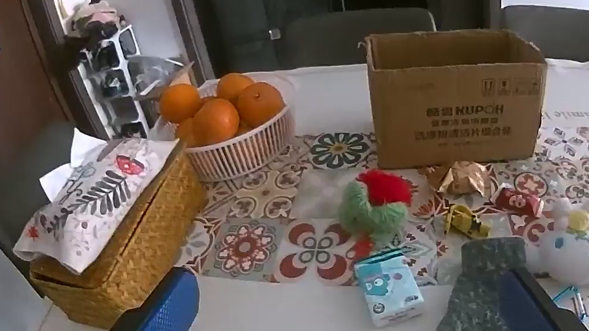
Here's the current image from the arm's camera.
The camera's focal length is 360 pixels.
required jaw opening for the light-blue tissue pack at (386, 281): 5.1 centimetres.
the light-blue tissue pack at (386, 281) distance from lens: 34.2 centimetres.
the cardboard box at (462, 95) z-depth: 43.3 centimetres.
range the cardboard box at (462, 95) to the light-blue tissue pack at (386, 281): 24.5 centimetres.
